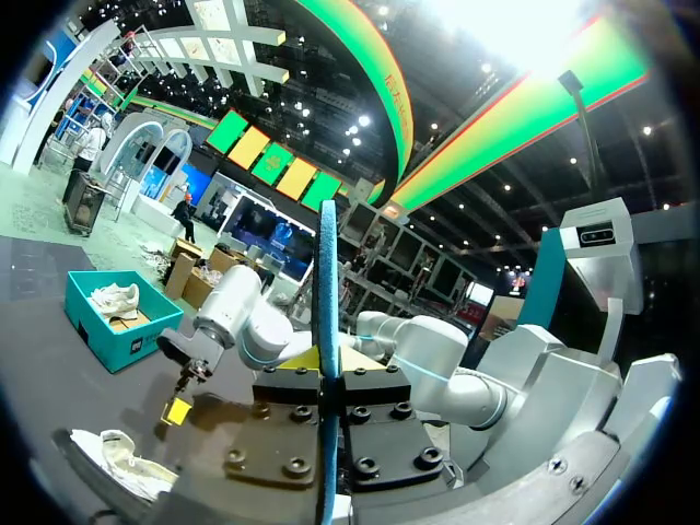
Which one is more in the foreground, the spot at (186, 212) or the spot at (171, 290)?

the spot at (171, 290)

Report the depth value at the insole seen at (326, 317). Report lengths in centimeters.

approximately 10 centimeters

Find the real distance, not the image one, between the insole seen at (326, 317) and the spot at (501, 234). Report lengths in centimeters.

approximately 802 centimeters

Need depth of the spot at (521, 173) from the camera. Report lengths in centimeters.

approximately 390 centimeters

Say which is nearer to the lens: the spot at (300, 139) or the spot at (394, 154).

the spot at (394, 154)

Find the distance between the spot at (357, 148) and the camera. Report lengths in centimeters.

approximately 641 centimeters

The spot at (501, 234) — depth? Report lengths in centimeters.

approximately 616 centimeters

